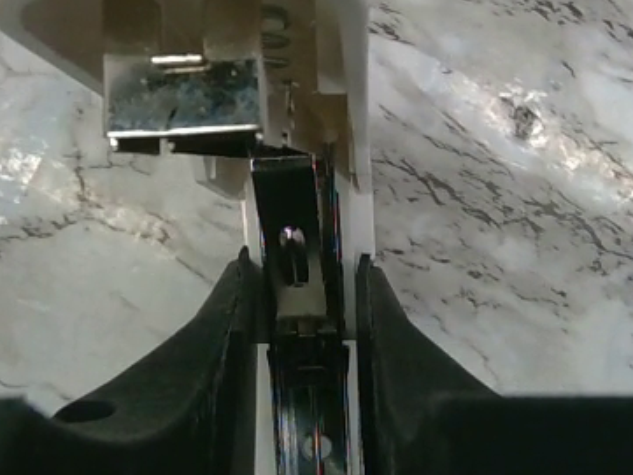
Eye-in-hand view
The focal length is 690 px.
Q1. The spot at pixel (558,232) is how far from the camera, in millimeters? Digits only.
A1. 163

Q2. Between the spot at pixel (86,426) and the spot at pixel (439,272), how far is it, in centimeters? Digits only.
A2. 11.0

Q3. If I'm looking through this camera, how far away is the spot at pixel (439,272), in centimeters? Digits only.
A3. 16.7

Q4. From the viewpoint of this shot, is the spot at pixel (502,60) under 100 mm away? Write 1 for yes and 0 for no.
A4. 0

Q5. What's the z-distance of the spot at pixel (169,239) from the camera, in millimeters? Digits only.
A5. 167

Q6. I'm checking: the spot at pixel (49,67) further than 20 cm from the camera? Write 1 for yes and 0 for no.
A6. 0

